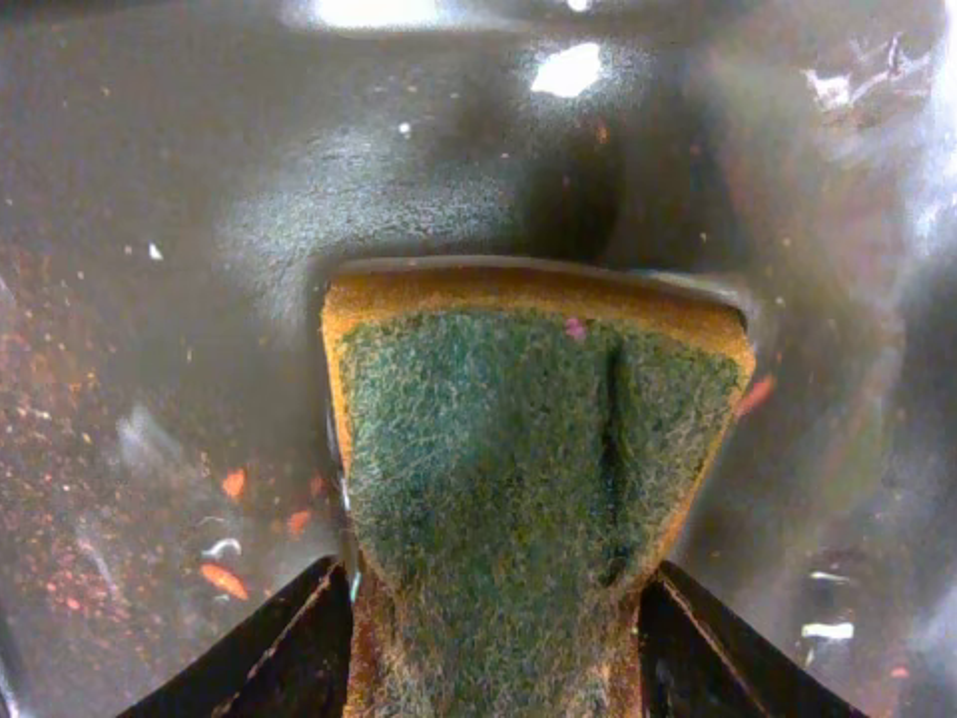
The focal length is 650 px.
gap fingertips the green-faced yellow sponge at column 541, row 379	37 millimeters.
